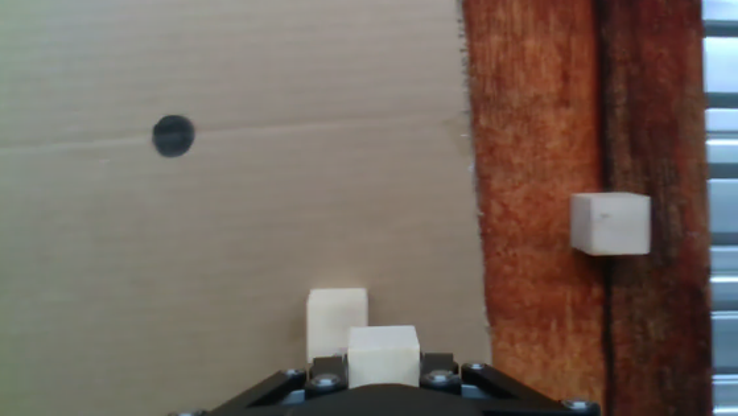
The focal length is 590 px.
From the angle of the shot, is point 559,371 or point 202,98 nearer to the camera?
point 202,98

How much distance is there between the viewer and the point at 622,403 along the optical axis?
0.343 meters

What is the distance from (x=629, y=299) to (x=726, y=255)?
0.062m

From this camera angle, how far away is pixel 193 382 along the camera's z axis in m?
0.328

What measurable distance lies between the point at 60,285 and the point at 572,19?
0.307 meters

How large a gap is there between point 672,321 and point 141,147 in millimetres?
309

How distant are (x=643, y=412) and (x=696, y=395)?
33 mm

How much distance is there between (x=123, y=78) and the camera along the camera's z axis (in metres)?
0.311

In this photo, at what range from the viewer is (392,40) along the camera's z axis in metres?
0.313

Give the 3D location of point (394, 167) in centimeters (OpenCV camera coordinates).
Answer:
(1.4, -2.2, 31.9)

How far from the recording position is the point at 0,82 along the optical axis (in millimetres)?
311

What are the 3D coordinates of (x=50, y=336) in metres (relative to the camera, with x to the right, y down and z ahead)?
(-0.167, 0.067, 0.324)

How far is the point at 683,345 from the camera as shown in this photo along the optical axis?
34.1 cm

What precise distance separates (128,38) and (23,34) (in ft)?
0.172

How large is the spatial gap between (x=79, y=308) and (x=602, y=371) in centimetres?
29.0

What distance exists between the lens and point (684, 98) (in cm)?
32.5

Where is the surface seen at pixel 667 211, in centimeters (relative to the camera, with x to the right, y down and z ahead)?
(16.9, 0.2, 33.2)

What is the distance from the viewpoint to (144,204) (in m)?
0.318

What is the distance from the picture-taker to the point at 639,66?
0.323 metres

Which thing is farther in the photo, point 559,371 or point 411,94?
point 559,371

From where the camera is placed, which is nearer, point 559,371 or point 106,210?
point 106,210
